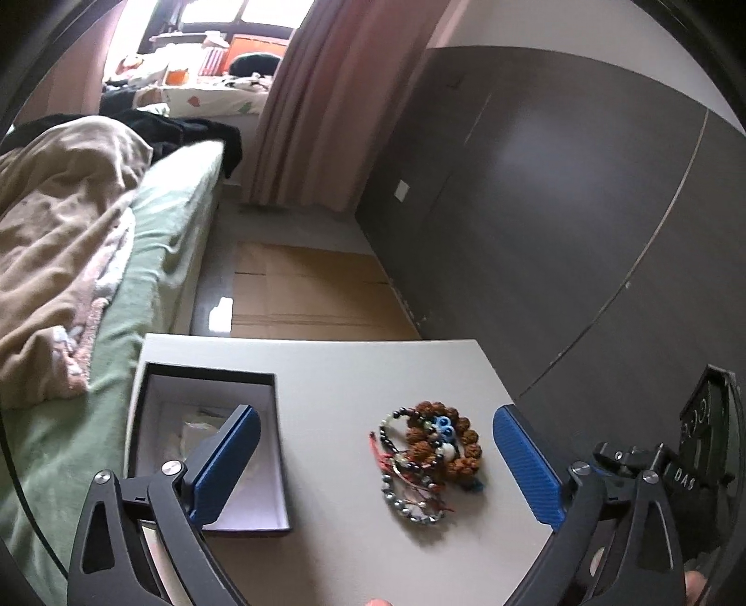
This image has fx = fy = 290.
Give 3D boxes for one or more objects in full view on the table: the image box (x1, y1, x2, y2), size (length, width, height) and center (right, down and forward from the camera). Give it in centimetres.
1. beaded bracelet: [370, 402, 483, 525]; [11.1, 10.9, 2.7]; [5.7, 14.1, 22.9] cm

